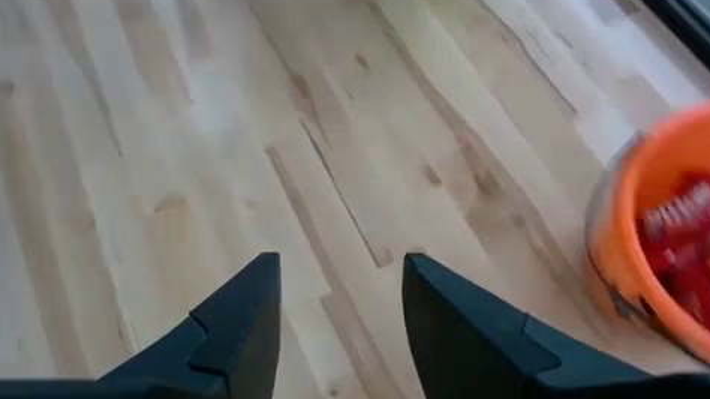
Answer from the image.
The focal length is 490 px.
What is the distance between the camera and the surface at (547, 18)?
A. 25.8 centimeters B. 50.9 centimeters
B.
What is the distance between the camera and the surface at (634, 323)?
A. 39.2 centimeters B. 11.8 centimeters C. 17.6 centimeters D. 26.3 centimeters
A.
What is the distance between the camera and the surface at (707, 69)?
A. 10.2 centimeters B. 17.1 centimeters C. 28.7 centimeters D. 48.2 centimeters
D.
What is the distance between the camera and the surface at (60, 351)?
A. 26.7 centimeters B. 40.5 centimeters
B.
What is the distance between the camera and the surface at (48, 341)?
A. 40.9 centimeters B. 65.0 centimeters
A.
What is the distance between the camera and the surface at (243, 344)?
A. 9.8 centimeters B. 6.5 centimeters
B.
